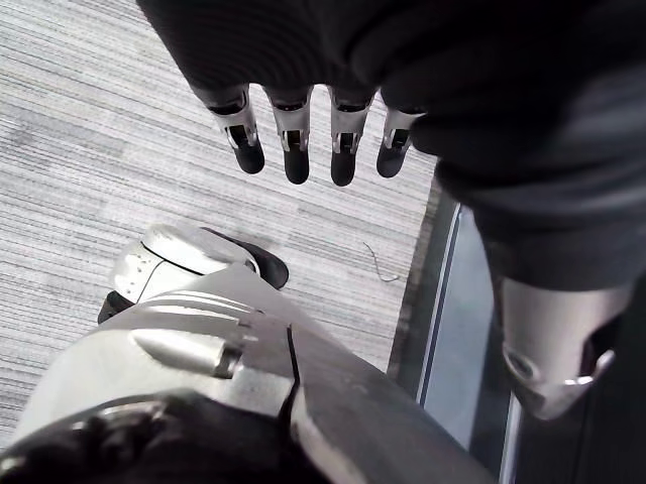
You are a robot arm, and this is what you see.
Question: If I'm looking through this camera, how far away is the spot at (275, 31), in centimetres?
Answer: 7.0 centimetres.

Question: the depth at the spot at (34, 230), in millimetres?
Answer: 496 millimetres.

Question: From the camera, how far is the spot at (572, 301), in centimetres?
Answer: 6.9 centimetres.

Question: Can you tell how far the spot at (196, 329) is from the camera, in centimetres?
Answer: 8.4 centimetres.

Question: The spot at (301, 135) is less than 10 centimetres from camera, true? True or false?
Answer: False.

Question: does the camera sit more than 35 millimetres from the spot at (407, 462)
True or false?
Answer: True.

